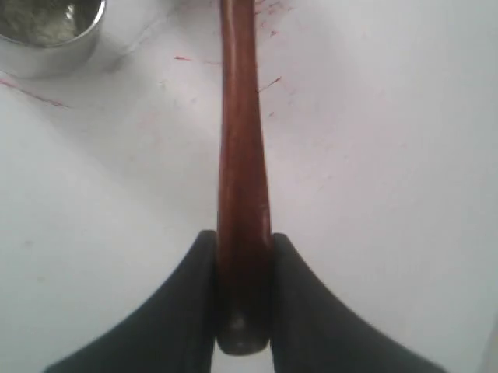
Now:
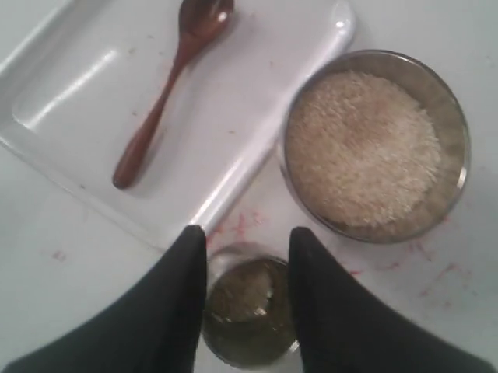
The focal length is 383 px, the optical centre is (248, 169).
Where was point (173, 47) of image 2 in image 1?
out of view
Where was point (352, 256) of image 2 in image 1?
[187, 35]
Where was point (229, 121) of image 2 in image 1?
out of view
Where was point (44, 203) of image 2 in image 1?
out of view
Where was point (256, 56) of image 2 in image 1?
out of view
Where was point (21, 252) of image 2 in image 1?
out of view
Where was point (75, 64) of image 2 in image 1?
out of view
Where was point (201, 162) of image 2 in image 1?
out of view
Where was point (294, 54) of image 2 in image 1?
out of view
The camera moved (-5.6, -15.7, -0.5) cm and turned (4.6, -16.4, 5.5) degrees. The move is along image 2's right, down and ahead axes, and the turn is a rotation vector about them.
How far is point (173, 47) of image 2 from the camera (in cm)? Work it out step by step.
In image 1: out of view, so can't triangulate
Depth ~ 33.0 cm
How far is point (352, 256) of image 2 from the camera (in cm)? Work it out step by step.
In image 1: (187, 35)
Lens distortion: small
Without the rotation = (187, 35) rotated by (-4.6, 16.4, -5.5) degrees = (287, 71)
Shift in y = 71 - 256 = -185 px
Pixels from centre = 71 - 169 = -98 px
Depth = (focal length * move down - pixels from centre * move ahead) / shift = (383 * (-15.7) - (-98) * (-0.5)) / (-185) = (-6013.1 - 49) / (-185) = -6062.1 / (-185) = 32.8 cm
